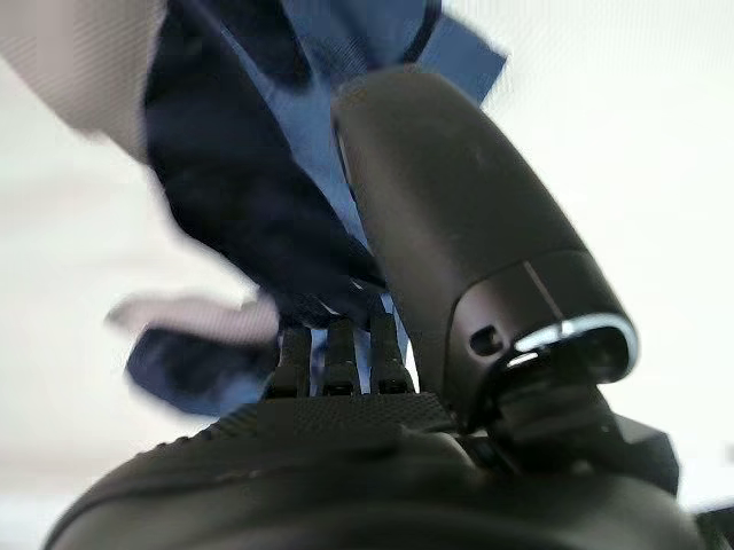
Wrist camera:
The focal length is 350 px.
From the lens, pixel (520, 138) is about 22.1 centimeters away.
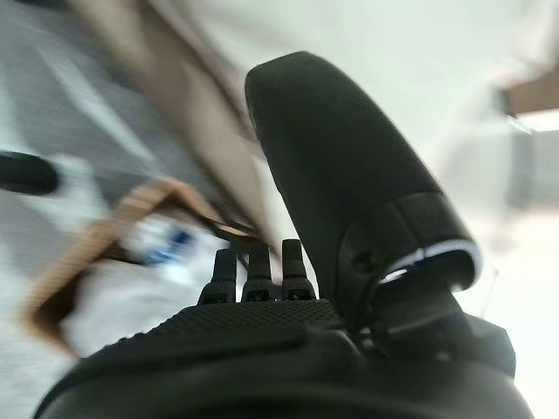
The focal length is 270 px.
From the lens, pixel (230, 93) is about 45.6 centimeters away.
